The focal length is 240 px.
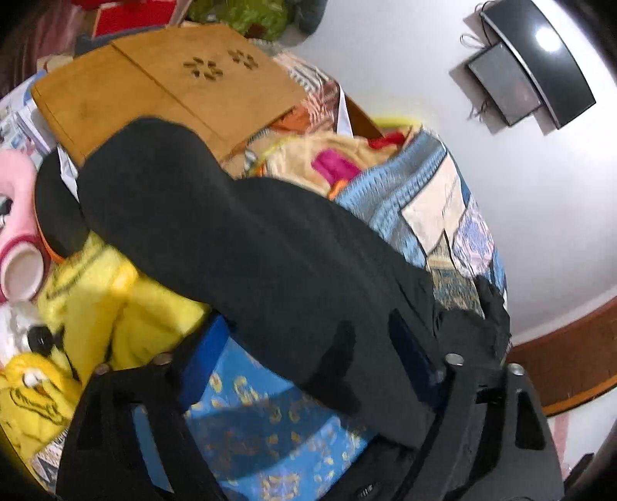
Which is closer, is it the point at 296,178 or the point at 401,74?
the point at 296,178

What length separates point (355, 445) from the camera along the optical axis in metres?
0.127

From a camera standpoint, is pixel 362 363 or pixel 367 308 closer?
pixel 362 363

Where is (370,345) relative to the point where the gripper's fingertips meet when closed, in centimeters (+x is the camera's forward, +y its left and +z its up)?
(1.4, -4.0, -3.0)

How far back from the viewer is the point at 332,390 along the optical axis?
0.120 m

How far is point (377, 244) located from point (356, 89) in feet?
4.073

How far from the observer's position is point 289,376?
0.114 m

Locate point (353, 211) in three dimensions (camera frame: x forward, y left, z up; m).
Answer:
(0.276, -0.052, 0.044)

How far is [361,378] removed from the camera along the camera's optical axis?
0.422 feet

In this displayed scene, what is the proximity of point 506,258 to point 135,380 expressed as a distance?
186.5cm

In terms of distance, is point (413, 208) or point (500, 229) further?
point (500, 229)

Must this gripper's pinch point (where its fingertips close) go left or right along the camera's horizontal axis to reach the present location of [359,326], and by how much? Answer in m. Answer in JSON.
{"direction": "right", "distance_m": 0.034}

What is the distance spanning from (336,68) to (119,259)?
1423mm

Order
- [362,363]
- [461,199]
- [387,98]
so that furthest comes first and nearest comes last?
[387,98] → [461,199] → [362,363]

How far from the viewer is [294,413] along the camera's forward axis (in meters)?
0.106

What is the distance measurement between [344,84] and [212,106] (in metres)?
1.148

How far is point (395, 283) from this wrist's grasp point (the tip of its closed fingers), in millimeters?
141

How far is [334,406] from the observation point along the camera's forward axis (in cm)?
11.9

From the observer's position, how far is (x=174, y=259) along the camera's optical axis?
110mm

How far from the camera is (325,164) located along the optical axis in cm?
33.2

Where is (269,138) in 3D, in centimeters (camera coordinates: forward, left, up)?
(47.2, 8.7, 24.1)

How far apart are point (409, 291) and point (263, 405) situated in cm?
20.0

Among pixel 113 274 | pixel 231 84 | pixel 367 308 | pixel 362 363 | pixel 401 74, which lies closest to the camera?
pixel 113 274

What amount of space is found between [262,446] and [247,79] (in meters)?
0.507

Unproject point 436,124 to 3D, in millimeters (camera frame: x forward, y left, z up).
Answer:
(1024, -693, 675)

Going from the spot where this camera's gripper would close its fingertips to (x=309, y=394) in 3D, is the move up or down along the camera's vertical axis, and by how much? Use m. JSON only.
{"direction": "down", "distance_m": 0.047}

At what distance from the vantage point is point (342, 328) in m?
0.143
